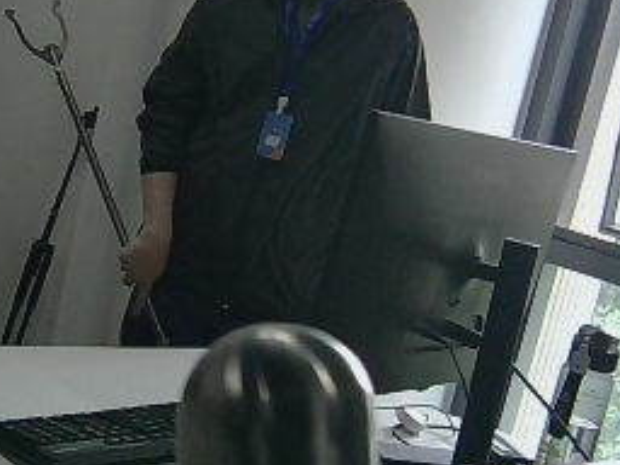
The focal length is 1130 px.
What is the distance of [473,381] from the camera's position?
4.479 ft

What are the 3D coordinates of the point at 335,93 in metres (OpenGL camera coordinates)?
(0.046, 0.264, -2.161)

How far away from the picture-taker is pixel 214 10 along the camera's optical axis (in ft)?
7.351

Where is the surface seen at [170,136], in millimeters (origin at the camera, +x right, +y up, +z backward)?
(-276, 190, -2226)

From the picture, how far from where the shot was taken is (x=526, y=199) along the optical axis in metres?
1.484

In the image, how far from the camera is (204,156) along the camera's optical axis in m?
2.184

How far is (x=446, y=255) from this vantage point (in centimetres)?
134.5

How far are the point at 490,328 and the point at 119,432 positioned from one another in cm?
45.3

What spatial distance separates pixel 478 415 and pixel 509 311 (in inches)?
5.10

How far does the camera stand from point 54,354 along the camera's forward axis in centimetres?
161.9

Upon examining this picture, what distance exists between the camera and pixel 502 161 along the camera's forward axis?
4.594 ft

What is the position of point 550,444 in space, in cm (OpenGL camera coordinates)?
(30.2, -26.8, -145.3)

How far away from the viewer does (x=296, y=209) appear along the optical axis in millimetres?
2131

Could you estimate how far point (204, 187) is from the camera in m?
2.174
